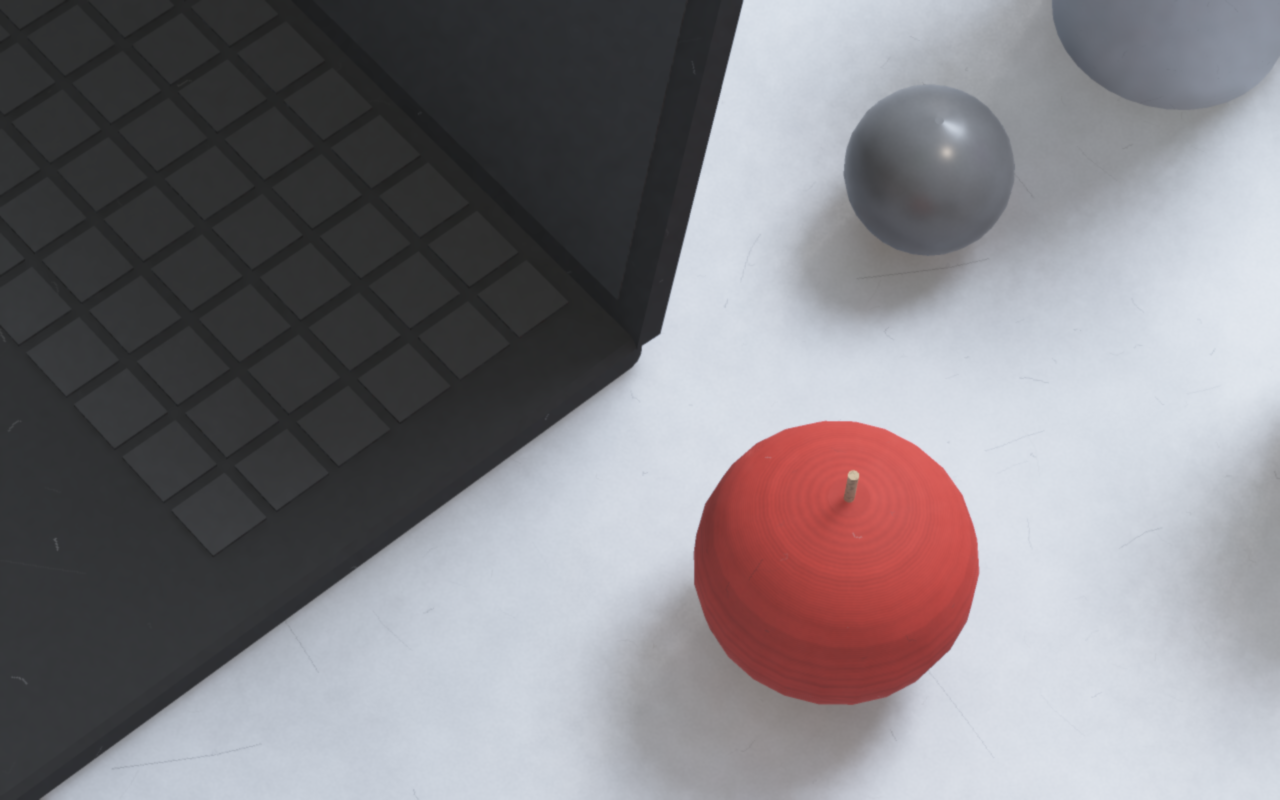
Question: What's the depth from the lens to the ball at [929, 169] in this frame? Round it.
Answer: Approximately 0.92 meters.

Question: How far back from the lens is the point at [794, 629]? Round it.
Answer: About 0.84 meters.

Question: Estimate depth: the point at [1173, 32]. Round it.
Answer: The depth is 0.94 meters.

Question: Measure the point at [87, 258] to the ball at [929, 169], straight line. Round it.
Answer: 0.21 meters

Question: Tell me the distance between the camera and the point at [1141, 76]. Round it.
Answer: Estimated at 0.97 meters.

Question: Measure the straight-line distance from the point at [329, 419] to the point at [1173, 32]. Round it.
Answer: I'd say 0.23 meters.

